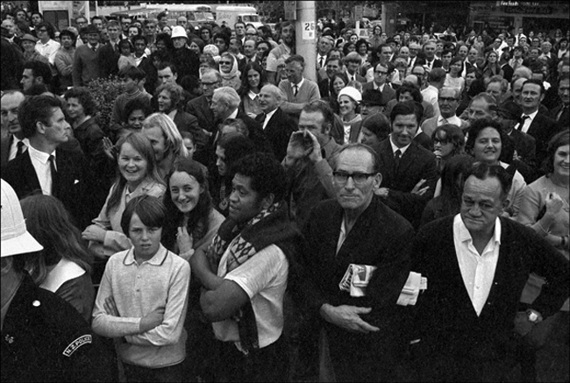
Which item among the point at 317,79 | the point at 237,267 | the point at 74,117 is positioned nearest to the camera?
the point at 237,267

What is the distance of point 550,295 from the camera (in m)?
2.79

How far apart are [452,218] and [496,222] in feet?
0.65

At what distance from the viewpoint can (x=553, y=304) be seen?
2799mm

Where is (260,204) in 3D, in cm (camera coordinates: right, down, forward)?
(-11, 6, 285)

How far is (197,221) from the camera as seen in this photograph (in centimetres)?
334

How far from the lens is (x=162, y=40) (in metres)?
9.17

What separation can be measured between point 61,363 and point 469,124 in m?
4.33

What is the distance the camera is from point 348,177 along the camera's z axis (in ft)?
9.42

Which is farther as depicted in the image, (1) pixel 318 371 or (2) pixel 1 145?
(2) pixel 1 145

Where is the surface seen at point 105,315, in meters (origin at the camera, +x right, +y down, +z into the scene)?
(-0.79, 0.55, 2.80)

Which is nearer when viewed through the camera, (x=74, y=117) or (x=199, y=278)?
(x=199, y=278)

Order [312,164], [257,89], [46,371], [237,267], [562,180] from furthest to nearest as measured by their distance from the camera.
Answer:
[257,89] > [312,164] > [562,180] > [237,267] > [46,371]

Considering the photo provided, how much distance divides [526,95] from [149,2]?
93.6 ft

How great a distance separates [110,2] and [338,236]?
1204 inches

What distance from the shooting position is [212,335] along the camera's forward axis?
3059 millimetres

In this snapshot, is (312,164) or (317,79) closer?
(312,164)

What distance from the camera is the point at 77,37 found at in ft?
35.9

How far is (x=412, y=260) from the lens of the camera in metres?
2.85

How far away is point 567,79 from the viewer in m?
5.54

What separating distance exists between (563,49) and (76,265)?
44.9 ft

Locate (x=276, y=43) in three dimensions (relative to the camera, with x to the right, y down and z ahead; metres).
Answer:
(-0.16, -2.93, 12.55)

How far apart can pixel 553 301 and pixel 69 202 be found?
106 inches
